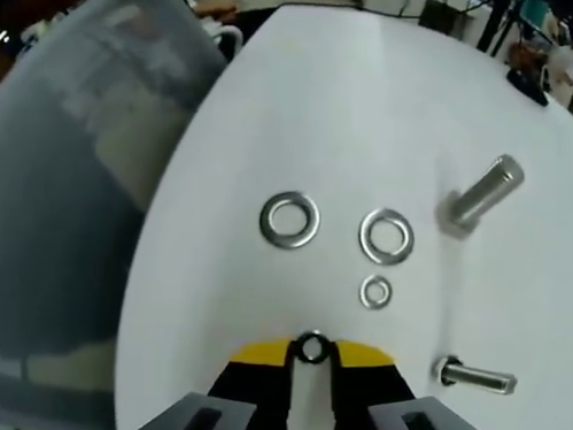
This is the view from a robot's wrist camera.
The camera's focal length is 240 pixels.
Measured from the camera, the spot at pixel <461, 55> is 253 millimetres away.
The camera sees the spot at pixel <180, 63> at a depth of 219 millimetres.
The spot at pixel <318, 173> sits 160 millimetres from the camera.
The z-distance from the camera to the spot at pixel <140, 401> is 101 millimetres.
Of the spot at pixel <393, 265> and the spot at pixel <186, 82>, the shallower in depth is the spot at pixel <393, 265>.
